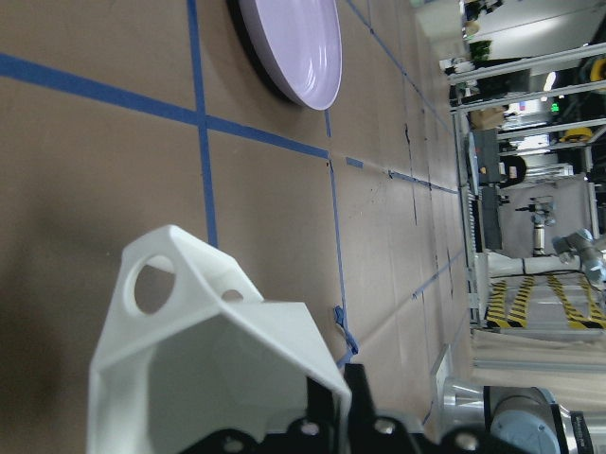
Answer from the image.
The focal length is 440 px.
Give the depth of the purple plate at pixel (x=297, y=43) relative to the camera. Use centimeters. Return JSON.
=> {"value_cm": 45}
